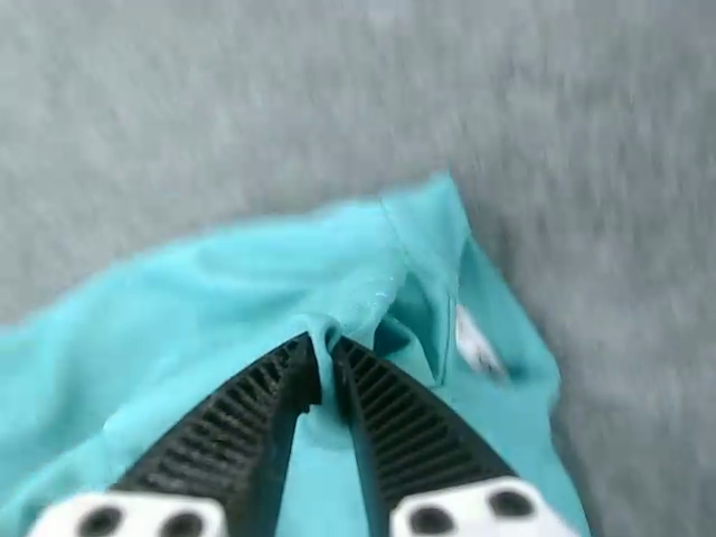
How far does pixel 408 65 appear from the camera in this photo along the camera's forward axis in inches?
7.53

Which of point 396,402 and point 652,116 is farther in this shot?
point 652,116

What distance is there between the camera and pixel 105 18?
236 mm

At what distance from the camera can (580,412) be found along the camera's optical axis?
7.27 inches

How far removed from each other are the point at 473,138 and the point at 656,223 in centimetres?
7.0

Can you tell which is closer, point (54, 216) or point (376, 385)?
point (376, 385)

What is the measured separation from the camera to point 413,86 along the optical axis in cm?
19.1

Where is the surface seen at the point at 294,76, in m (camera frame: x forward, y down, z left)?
(0.203, -0.074, 0.023)

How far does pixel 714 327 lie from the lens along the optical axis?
17.6 centimetres

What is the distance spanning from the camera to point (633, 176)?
17.8 cm

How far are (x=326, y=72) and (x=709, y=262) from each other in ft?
0.508

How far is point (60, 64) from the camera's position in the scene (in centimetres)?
24.0

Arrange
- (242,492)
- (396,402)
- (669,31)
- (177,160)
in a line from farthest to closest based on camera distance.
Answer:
(177,160)
(669,31)
(396,402)
(242,492)

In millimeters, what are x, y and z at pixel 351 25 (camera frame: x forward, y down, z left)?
(198, -92, 0)

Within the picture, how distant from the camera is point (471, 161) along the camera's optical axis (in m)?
0.188

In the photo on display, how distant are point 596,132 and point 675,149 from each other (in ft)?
0.087

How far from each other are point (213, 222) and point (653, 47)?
177 mm

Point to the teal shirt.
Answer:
(200, 323)
